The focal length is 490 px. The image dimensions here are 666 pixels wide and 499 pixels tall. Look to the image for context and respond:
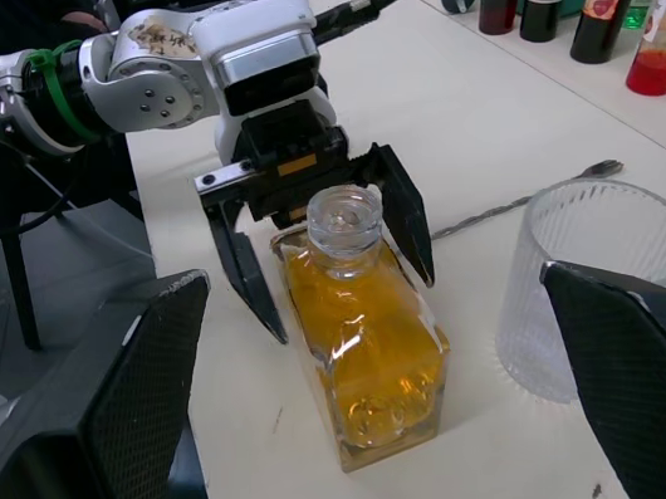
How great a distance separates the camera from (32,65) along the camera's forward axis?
0.918 ft

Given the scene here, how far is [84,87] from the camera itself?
274 millimetres

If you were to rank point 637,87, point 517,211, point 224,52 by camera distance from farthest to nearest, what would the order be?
point 637,87 → point 517,211 → point 224,52

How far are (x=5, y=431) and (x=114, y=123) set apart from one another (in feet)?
0.891

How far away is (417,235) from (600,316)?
159mm

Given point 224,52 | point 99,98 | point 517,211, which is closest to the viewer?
point 224,52

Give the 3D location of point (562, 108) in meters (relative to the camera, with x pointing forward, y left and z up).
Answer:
(0.440, -0.205, 0.126)

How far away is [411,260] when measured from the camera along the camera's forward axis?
0.256m

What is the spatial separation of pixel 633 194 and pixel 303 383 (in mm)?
189

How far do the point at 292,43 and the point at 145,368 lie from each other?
15.4 centimetres

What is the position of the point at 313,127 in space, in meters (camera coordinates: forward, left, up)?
(0.230, 0.009, 0.057)

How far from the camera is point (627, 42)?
20.00 inches

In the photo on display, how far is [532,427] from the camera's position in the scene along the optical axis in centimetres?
24.8

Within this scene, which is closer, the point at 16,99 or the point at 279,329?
the point at 279,329

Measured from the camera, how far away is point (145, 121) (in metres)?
0.294

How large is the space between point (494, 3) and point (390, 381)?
18.75 inches

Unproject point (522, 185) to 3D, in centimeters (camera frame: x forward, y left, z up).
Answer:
(37.2, -14.2, 4.8)

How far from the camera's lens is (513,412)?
254 millimetres

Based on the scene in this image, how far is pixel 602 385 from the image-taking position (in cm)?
8.3

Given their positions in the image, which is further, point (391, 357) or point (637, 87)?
point (637, 87)

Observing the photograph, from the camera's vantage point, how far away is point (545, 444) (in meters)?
0.242

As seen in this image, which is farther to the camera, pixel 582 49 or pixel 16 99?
pixel 582 49

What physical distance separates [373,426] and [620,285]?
160mm
